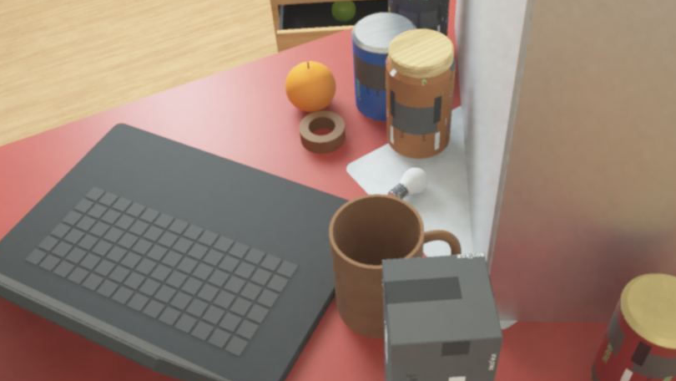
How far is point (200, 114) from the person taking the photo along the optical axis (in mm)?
901

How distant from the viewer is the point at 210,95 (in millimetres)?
924

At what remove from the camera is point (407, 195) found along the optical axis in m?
0.780

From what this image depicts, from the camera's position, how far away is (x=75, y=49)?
7.175 feet

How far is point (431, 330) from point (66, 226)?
0.474 m

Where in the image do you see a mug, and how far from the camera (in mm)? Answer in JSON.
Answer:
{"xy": [370, 243], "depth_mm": 695}

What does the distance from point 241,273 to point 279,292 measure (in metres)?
0.046

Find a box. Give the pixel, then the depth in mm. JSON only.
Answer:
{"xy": [440, 327], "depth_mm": 462}

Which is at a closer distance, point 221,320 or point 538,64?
point 538,64

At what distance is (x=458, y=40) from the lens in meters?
0.926

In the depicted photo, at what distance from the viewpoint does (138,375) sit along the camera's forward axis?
26.21 inches

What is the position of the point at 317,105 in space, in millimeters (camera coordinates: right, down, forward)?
(-24, -101, 864)

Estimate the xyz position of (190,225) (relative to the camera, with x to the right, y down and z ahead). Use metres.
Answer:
(-0.156, 0.037, 0.767)

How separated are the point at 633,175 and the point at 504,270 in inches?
5.66

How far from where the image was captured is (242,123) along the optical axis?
2.907 feet

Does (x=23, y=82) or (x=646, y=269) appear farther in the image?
(x=23, y=82)

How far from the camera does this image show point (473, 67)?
2.411 ft

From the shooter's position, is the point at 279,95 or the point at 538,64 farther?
the point at 279,95

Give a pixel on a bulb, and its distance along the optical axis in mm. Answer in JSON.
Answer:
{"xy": [410, 184], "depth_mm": 772}

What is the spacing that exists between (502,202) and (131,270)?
1.267ft
